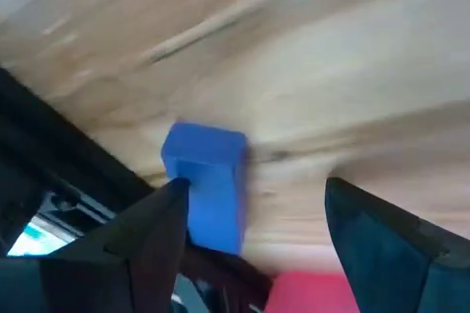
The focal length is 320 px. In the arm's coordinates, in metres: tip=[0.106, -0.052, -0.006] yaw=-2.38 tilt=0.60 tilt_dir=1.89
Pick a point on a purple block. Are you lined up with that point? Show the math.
Purple block: pixel (207, 190)
Going straight down, the gripper lands at: (266, 173)
Offset right in the picture ≈ -0.016 m
Offset up in the picture ≈ 0.006 m (as if seen from straight overhead; perspective puts the point's pixel below the landing spot)
Picture right, in the arm's axes = (cos(yaw), sin(yaw)) = (cos(-2.38), sin(-2.38)) = (-0.724, -0.690)
Picture up, in the arm's axes = (-sin(yaw), cos(yaw)) = (0.690, -0.724)
Move = offset right * picture right + offset up * picture up = -0.016 * (-0.724, -0.690) + 0.006 * (0.690, -0.724) = (0.016, 0.007) m
New position = tip + move = (0.106, -0.052) + (0.016, 0.007) = (0.122, -0.045) m
Length of the move = sqrt(0.016^2 + 0.007^2) = 0.017 m
Lined up (within 0.02 m)? 0.017 < 0.02, so yes
